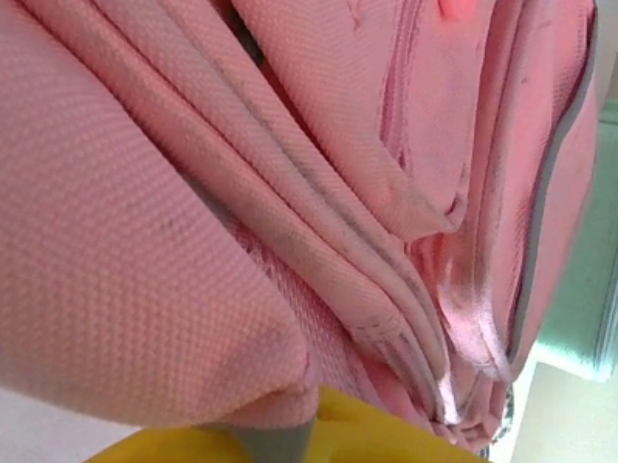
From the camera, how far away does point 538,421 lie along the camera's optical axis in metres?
0.769

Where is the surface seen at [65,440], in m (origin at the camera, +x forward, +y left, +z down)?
(0.208, 0.084, 0.072)

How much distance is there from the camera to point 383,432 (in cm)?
7.7

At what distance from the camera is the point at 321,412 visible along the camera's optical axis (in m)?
0.083

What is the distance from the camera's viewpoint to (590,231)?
51.2 centimetres

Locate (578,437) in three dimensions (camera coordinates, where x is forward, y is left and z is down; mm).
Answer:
(747, -315, 240)

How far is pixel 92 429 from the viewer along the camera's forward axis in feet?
0.710

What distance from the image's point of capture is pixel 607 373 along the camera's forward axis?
530mm

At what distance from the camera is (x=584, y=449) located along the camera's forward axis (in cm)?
74.2

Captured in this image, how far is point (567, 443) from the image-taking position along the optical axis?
752 millimetres

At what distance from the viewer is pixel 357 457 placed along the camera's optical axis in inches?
2.91

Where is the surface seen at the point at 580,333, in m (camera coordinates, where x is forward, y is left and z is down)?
(0.524, -0.224, 0.084)
